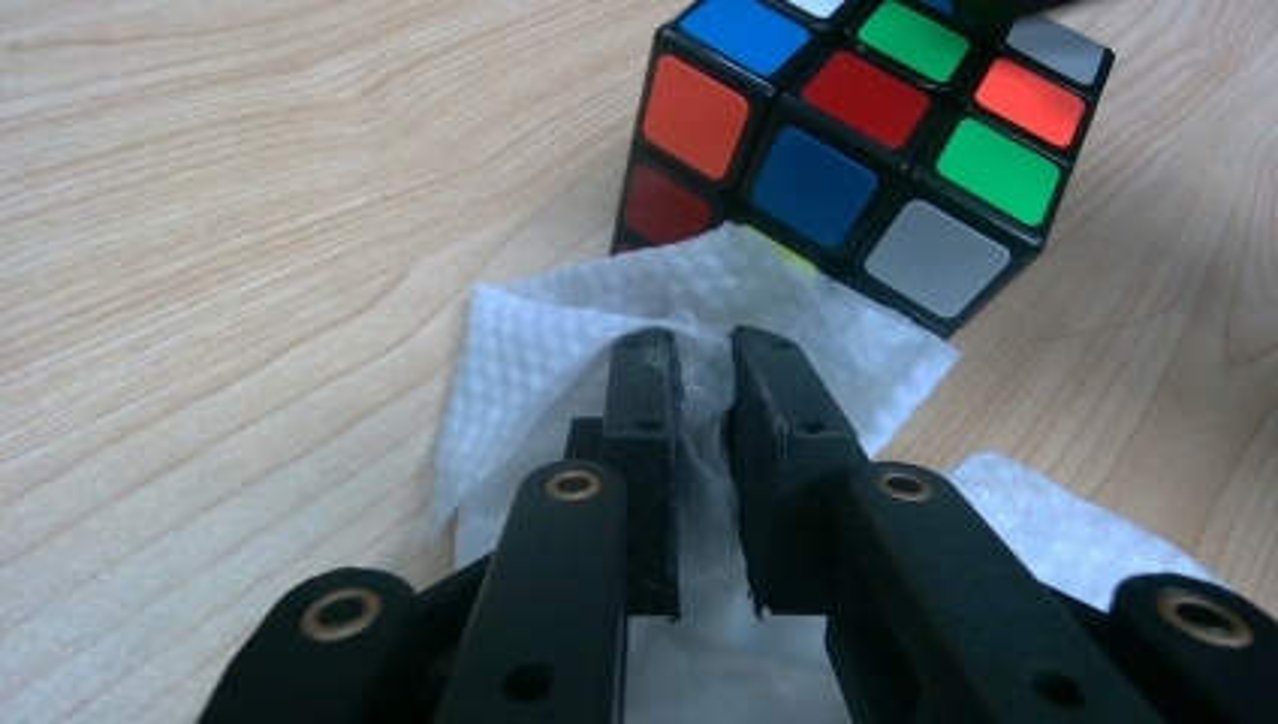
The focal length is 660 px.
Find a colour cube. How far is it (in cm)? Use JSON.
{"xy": [863, 128], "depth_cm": 8.6}
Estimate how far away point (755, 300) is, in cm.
9.8
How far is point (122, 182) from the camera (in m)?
0.125
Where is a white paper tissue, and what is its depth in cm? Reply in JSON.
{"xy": [730, 668], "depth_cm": 8.5}
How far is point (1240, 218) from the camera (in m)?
0.186
